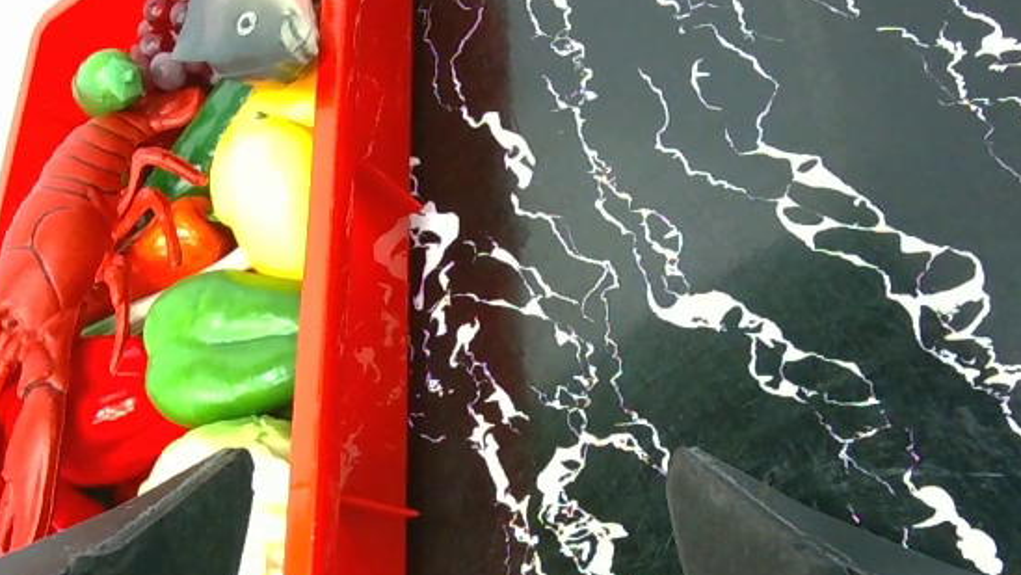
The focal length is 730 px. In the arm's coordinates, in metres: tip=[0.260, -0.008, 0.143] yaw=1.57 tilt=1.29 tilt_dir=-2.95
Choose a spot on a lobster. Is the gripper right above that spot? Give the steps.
Lobster: at (84, 205)
Going straight down, the gripper lands at: (671, 541)
Offset right in the picture ≈ -0.264 m
Offset up in the picture ≈ 0.184 m
Picture right, in the arm's axes = (cos(yaw), sin(yaw)) = (cos(1.57), sin(1.57)) = (0.001, 1.000)
Picture up, in the arm's axes = (-sin(yaw), cos(yaw)) = (-1.000, 0.001)
Move = offset right * picture right + offset up * picture up = -0.264 * (0.001, 1.000) + 0.184 * (-1.000, 0.001) = (-0.184, -0.264) m
Goal = tip + move = (0.260, -0.008) + (-0.184, -0.264) = (0.076, -0.272) m
Length of the move = sqrt((-0.184)^2 + (-0.264)^2) = 0.322 m
Lined up (within 0.02 m)? 0.322 >= 0.02, so no
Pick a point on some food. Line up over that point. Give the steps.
Food: at (222, 332)
Going straight down, the gripper lands at: (671, 541)
Offset right in the picture ≈ -0.159 m
Offset up in the picture ≈ 0.092 m
Picture right, in the arm's axes = (cos(yaw), sin(yaw)) = (cos(1.57), sin(1.57)) = (0.001, 1.000)
Picture up, in the arm's axes = (-sin(yaw), cos(yaw)) = (-1.000, 0.001)
Move = offset right * picture right + offset up * picture up = -0.159 * (0.001, 1.000) + 0.092 * (-1.000, 0.001) = (-0.092, -0.159) m
Goal = tip + move = (0.260, -0.008) + (-0.092, -0.159) = (0.168, -0.167) m
Length of the move = sqrt((-0.092)^2 + (-0.159)^2) = 0.184 m
Already lined up (within 0.02 m)? 0.184 >= 0.02, so no
